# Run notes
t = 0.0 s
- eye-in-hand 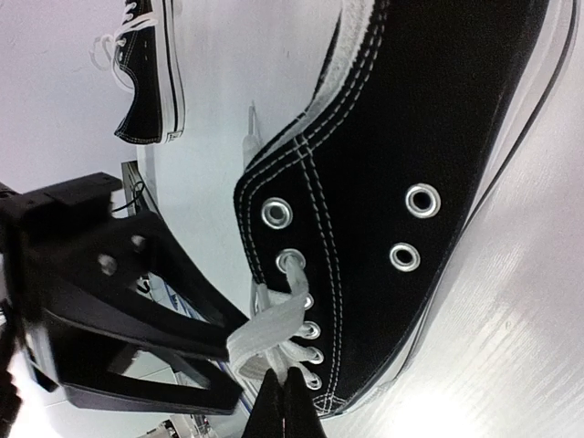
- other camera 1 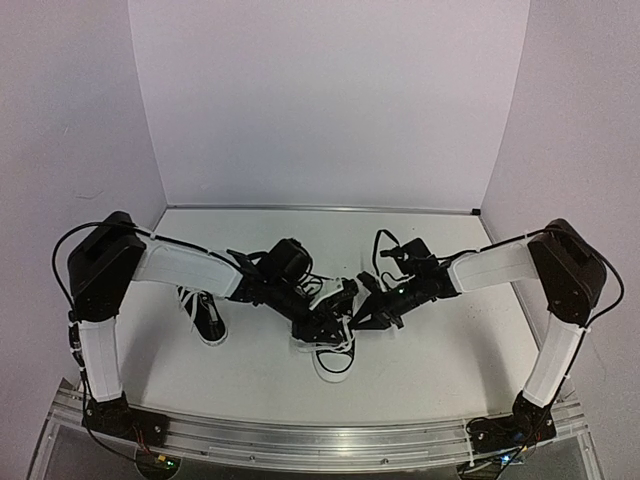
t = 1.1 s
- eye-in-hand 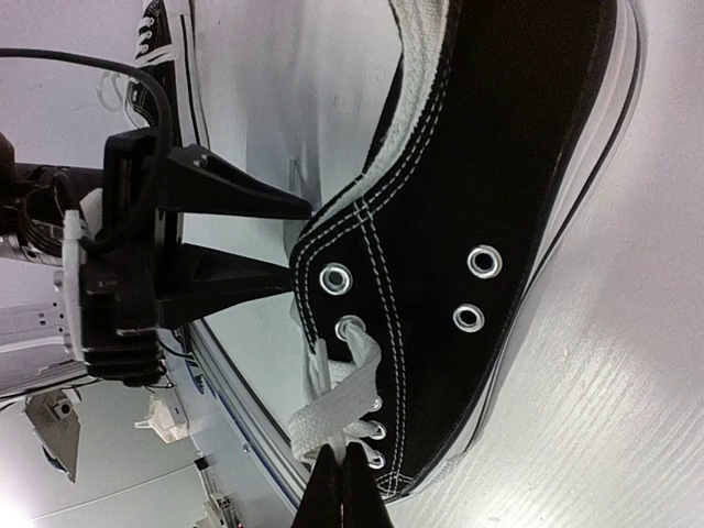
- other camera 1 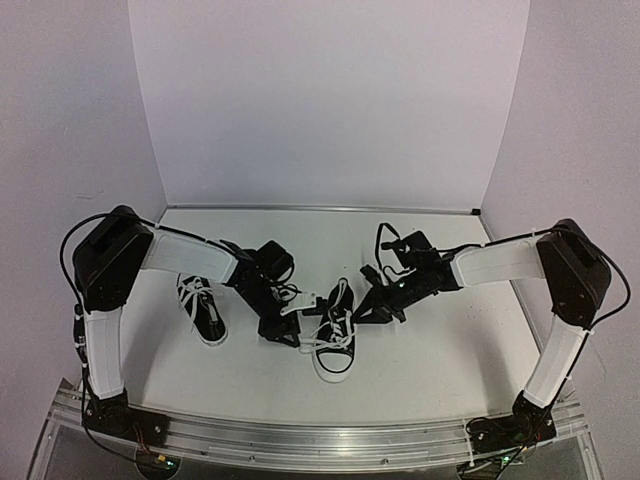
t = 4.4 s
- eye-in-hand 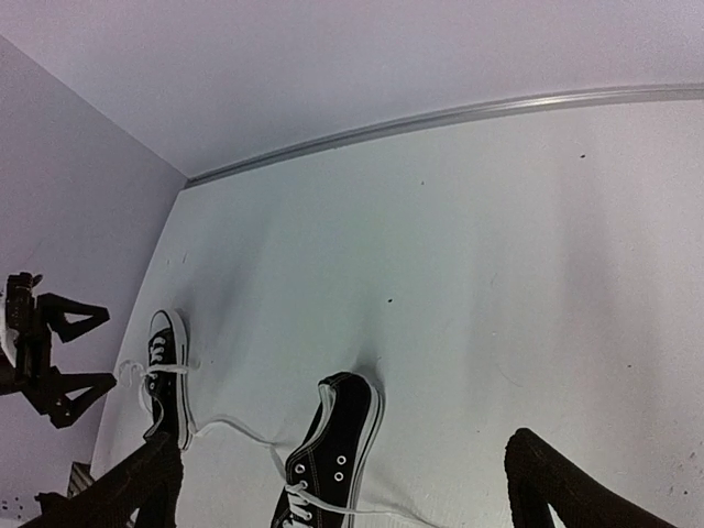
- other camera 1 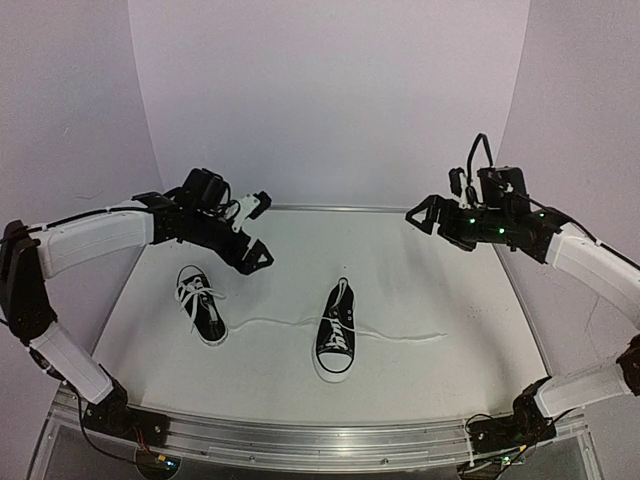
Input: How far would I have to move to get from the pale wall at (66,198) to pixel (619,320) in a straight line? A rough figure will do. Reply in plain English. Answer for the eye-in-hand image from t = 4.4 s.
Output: Best guess: 934 mm.
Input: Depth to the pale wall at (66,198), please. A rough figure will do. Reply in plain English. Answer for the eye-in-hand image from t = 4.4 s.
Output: 645 mm.
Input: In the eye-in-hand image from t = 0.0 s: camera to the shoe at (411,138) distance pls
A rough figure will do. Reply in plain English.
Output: About 66 mm from the camera.
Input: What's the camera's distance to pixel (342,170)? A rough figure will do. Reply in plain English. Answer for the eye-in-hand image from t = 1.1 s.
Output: Somewhere near 177 mm.
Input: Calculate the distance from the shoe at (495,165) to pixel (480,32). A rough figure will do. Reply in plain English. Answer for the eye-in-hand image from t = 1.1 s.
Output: My estimate is 30 mm.
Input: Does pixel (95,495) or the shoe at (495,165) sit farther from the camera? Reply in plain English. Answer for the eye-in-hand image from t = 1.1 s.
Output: That's pixel (95,495).
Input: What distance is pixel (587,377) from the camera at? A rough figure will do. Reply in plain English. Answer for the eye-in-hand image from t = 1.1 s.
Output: Looks like 102 mm.
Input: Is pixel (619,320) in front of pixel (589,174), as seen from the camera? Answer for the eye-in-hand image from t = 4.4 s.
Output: yes
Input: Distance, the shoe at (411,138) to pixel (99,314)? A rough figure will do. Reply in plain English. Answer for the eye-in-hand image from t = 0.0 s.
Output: 105 mm
